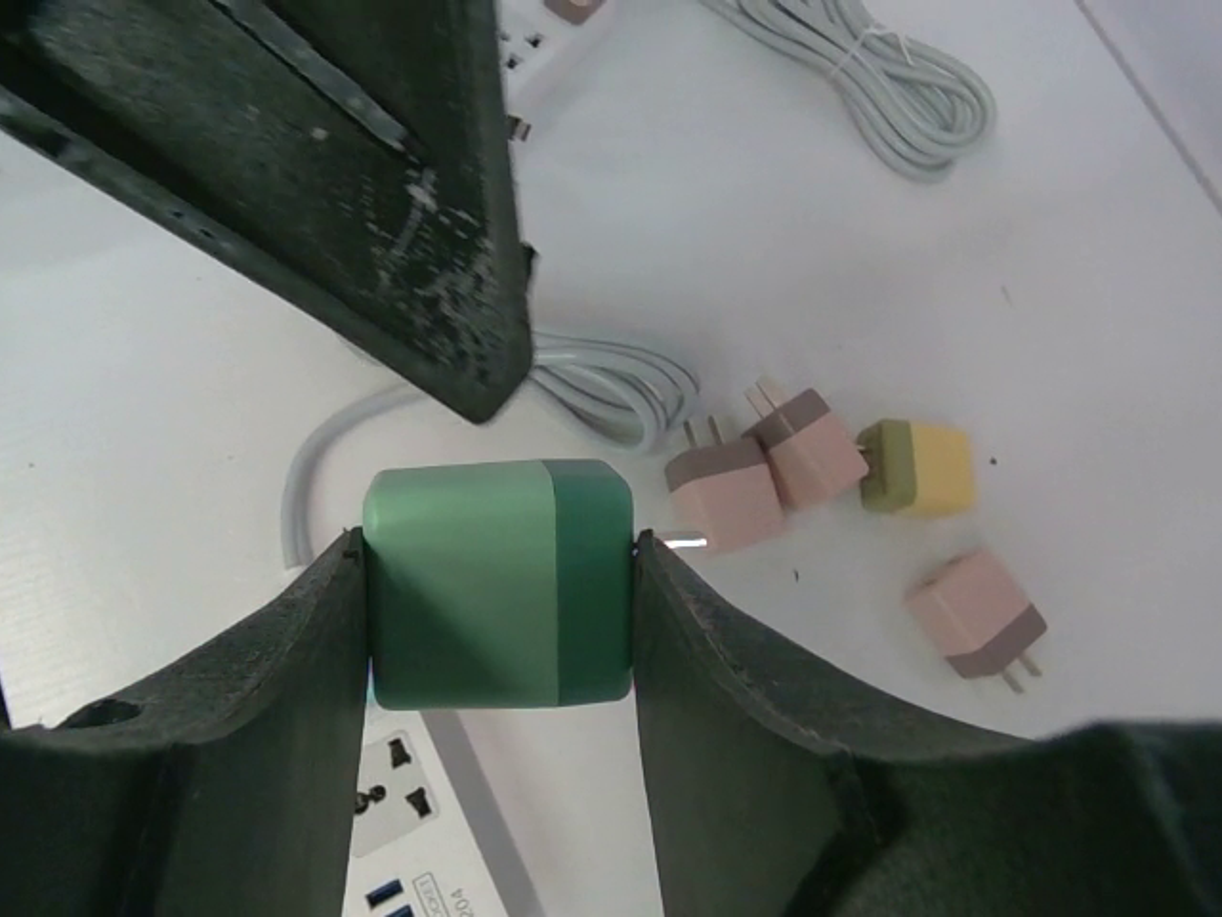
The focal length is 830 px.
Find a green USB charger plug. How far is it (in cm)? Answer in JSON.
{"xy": [499, 539], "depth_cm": 13.5}
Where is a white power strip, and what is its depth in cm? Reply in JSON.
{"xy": [421, 877], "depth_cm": 29.1}
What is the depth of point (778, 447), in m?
0.369
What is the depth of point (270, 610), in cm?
10.7
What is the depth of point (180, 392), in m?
0.361
